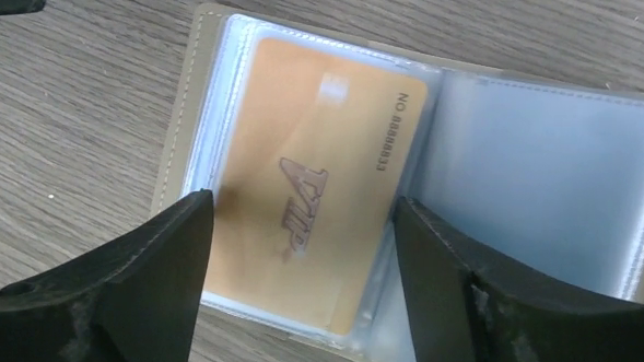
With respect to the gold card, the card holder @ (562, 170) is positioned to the right in the frame.
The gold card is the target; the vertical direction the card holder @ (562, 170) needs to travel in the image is up.
